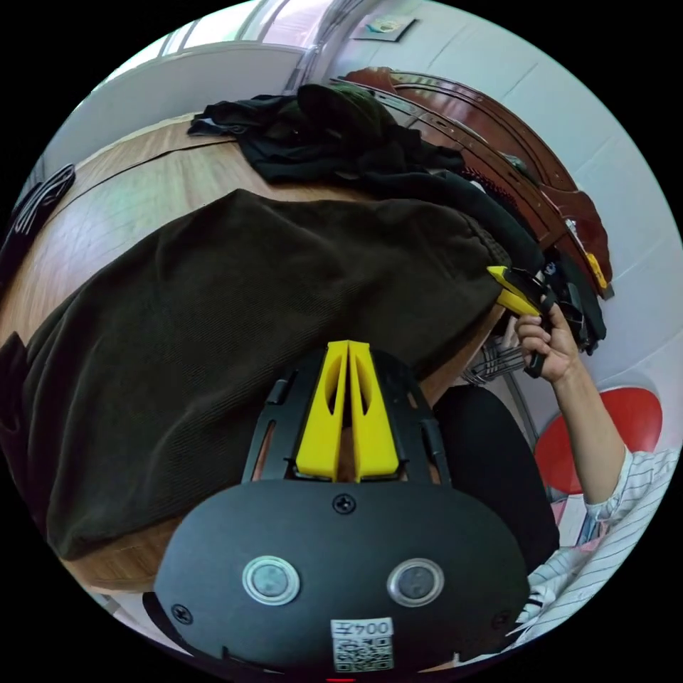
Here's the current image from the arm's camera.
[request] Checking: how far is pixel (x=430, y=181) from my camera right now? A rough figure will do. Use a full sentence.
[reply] The range from the camera to pixel (x=430, y=181) is 34 cm.
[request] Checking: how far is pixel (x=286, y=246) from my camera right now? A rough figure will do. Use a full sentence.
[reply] The range from the camera to pixel (x=286, y=246) is 20 cm.
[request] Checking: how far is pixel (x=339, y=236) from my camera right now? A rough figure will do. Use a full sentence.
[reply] The range from the camera to pixel (x=339, y=236) is 24 cm.
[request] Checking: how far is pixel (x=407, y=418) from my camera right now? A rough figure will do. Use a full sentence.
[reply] The range from the camera to pixel (x=407, y=418) is 8 cm.
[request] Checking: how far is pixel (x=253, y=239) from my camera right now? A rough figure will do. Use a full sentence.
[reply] The range from the camera to pixel (x=253, y=239) is 19 cm.
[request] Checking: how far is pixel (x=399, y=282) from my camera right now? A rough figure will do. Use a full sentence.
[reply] The range from the camera to pixel (x=399, y=282) is 24 cm.
